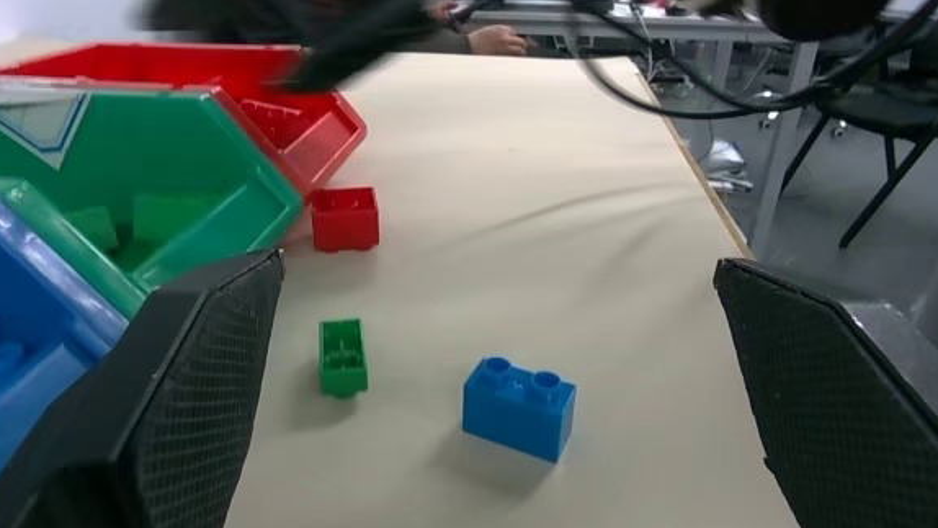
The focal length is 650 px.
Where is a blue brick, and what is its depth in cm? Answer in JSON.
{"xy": [515, 407], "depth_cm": 20.1}
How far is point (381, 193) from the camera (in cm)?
39.2
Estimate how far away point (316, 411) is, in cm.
22.0
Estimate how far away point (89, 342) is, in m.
0.169
